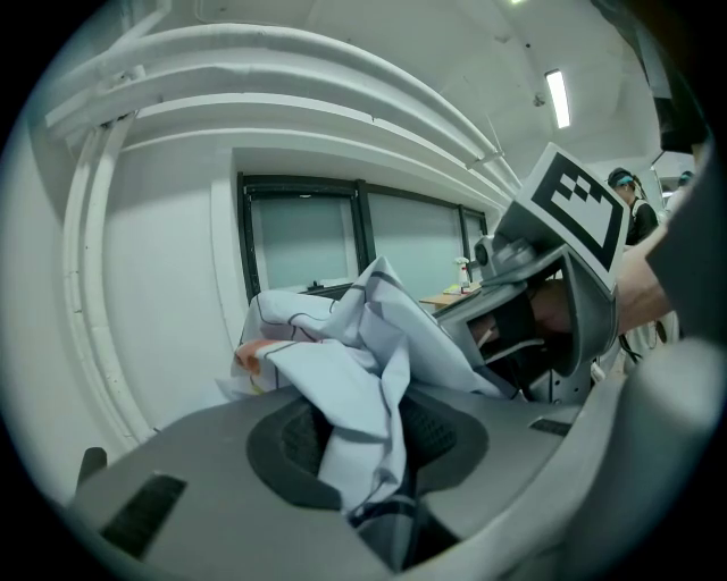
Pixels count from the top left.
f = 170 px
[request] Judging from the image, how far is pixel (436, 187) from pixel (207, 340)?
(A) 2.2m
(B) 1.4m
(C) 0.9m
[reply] A
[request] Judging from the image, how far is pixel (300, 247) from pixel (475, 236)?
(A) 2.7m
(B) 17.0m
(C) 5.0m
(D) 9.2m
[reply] A
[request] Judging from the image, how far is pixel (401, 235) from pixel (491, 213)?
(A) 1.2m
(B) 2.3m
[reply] B
